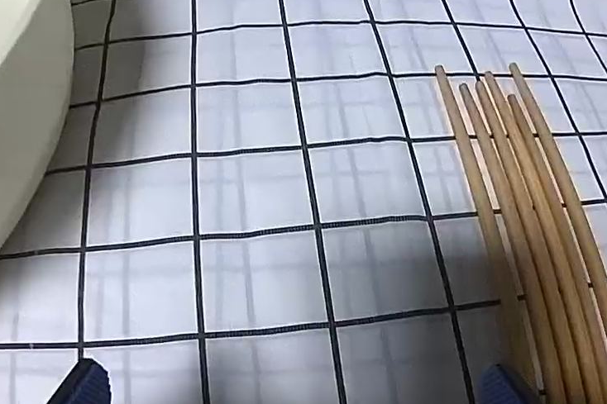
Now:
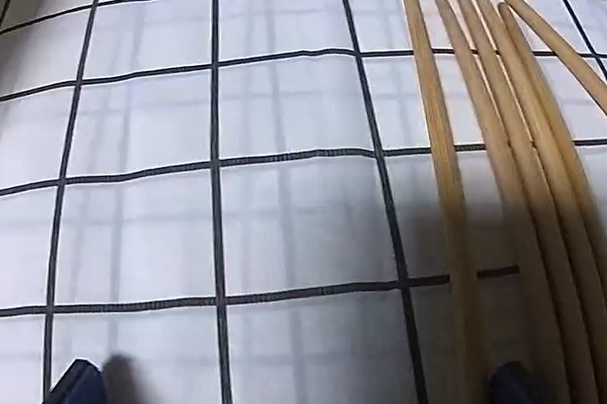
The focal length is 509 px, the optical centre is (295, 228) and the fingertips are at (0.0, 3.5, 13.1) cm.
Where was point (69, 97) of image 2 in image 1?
[187, 166]
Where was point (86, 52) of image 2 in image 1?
[196, 129]
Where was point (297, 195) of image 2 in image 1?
[378, 250]
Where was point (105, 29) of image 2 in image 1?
[206, 108]
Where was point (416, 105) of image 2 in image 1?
[456, 180]
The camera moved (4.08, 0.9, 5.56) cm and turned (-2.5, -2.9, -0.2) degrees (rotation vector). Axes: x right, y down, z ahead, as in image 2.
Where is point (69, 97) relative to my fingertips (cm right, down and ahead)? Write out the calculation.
In image 1: (187, 166)
Lens distortion: too large to triangulate
Estimated depth: about 15.3 cm
Right of the camera: about -7.5 cm
Down from the camera: about -4.4 cm
From the fingertips = (right, down, depth) - fingertips = (-7.5, -4.4, 15.3) - (0.0, 3.5, 13.1) = (-7.5, -7.9, 2.2) cm
Between the fingers? no
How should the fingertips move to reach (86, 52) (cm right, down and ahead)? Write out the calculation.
In image 1: (196, 129)
Lens distortion: too large to triangulate
Estimated depth: about 16.2 cm
Right of the camera: about -7.4 cm
Down from the camera: about -6.2 cm
From the fingertips = (right, down, depth) - fingertips = (-7.4, -6.2, 16.2) - (0.0, 3.5, 13.1) = (-7.4, -9.7, 3.1) cm
Between the fingers? no
